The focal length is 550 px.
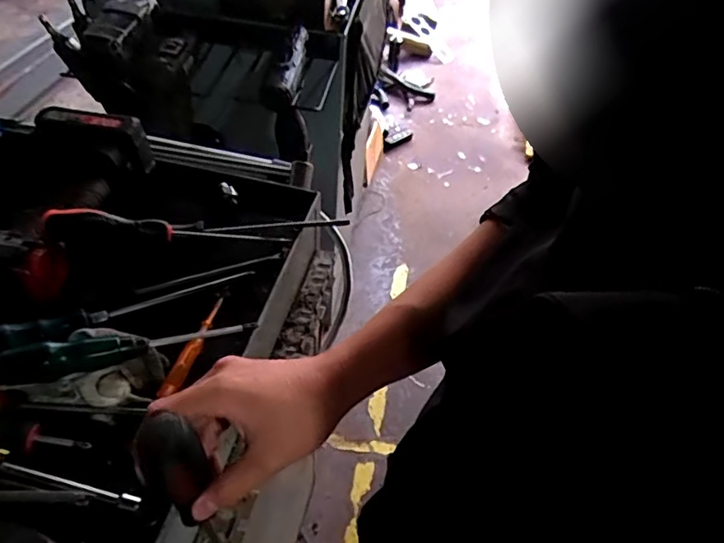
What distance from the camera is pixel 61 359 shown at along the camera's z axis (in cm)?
44.5

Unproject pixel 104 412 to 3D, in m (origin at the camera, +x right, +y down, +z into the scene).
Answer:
(-0.203, 0.112, 0.452)

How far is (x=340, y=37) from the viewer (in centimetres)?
96.9

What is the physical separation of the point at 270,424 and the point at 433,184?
215.5 centimetres

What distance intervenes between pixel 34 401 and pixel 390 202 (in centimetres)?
192.4

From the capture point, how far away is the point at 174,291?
53.4 cm

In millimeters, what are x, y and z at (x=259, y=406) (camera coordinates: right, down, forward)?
(-64, 86, 357)

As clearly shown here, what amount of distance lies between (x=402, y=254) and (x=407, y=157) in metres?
0.632

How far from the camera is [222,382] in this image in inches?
14.15

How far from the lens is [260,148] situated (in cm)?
116.4

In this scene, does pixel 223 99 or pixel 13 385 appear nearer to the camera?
pixel 13 385

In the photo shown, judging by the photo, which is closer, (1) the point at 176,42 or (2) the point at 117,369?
(2) the point at 117,369

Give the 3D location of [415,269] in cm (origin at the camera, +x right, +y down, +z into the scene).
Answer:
(20.7, -1.0, 202.5)

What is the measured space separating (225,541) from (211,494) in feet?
0.414

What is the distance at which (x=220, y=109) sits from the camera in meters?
1.066

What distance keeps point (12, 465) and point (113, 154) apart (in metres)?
0.322

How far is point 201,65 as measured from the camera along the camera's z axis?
0.983 meters

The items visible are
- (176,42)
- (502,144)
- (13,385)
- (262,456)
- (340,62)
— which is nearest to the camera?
(262,456)

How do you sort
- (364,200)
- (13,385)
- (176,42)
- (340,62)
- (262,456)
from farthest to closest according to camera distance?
(364,200) > (340,62) > (176,42) > (13,385) > (262,456)

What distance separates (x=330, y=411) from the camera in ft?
1.236

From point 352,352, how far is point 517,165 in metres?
2.400

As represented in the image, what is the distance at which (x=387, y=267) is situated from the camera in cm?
201.5

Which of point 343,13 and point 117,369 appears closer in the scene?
point 117,369
